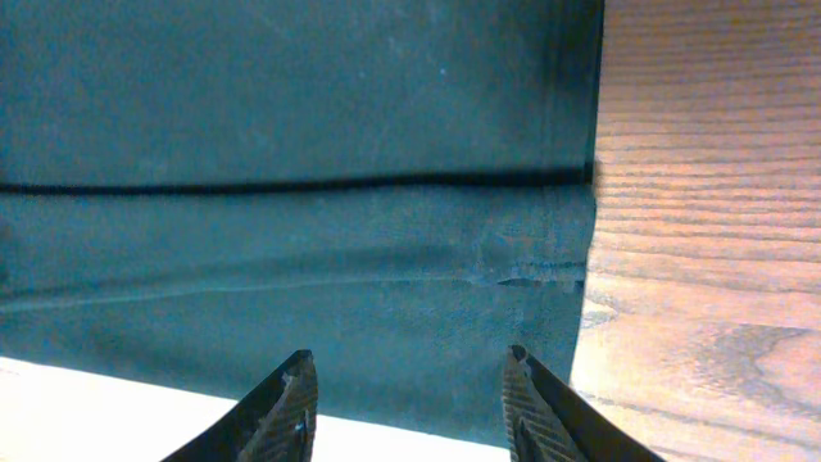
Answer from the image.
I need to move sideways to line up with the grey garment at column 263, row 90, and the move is 7.2 cm to the left.
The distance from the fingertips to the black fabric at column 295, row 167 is 14.7 cm.
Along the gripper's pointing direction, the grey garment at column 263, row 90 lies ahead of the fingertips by 14.5 cm.
